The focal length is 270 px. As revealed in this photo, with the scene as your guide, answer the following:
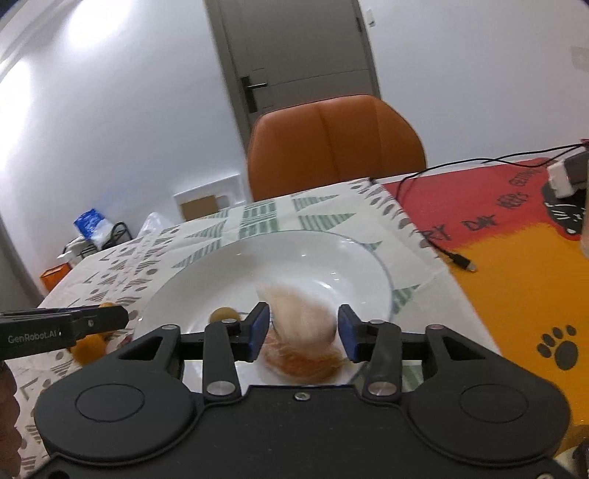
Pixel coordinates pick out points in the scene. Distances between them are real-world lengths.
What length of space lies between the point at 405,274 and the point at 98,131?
2.040 m

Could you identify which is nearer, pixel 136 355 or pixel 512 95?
pixel 136 355

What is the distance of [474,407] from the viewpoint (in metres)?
0.043

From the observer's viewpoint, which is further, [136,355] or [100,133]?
[100,133]

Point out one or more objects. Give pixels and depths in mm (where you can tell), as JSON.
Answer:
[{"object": "black cable", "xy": [457, 258]}, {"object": "pale pomelo segment", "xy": [298, 315], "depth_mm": 126}]

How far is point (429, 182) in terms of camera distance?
0.425 m

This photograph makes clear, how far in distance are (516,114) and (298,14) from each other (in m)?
1.349

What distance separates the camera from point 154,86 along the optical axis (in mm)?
1318

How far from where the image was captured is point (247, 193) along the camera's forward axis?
1.685 metres

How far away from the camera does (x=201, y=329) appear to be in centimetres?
22.5

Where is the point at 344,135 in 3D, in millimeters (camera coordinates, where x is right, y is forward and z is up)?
(115, 710, 297)

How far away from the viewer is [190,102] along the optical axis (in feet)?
4.614

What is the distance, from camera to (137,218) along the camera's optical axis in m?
1.702

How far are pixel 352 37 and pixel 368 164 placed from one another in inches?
46.39

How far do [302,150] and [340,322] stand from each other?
2.108 ft

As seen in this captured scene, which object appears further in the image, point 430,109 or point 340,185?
point 430,109

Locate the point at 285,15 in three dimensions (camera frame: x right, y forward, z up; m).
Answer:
(-0.099, 1.206, 1.343)

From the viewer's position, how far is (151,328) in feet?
0.657
